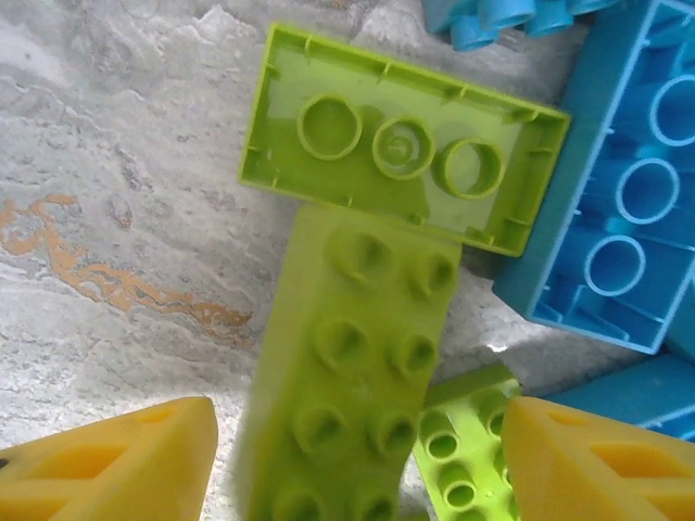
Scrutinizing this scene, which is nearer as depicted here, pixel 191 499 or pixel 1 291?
pixel 191 499

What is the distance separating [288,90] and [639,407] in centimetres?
10.9

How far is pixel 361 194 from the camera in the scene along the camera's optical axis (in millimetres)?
94

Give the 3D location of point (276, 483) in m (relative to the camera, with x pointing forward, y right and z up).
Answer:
(0.076, -0.014, -0.040)

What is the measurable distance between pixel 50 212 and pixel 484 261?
106 millimetres

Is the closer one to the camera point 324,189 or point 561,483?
point 561,483

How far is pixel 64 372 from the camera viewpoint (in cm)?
10.8

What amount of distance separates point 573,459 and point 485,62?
0.083 m

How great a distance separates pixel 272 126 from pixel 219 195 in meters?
0.022

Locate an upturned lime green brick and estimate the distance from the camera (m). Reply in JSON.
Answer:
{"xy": [402, 152], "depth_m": 0.093}

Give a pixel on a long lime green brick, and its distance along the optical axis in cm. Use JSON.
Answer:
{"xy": [357, 358], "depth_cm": 7.7}

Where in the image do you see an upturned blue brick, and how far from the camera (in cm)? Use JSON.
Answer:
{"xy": [619, 206], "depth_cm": 8.4}

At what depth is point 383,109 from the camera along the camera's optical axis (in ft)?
0.298

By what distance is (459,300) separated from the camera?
11.1cm

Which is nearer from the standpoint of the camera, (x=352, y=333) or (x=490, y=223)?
(x=352, y=333)

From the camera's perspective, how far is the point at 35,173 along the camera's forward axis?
9.6 cm

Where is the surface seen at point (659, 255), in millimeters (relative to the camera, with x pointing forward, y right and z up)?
(90, 65, 1)

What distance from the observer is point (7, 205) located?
0.321 feet

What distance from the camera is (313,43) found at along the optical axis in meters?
0.083

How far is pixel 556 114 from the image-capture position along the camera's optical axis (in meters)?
0.087
